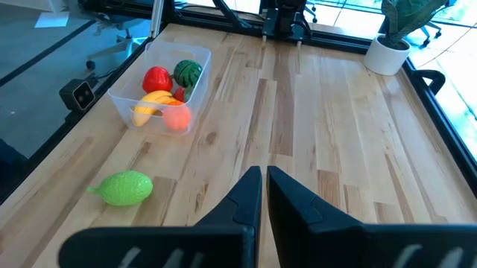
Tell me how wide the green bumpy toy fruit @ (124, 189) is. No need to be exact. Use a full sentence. To grasp the green bumpy toy fruit @ (124, 189), the gripper must open about 4cm.
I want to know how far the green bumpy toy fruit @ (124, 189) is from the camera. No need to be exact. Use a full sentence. The distance from the camera to the green bumpy toy fruit @ (124, 189) is 32cm.
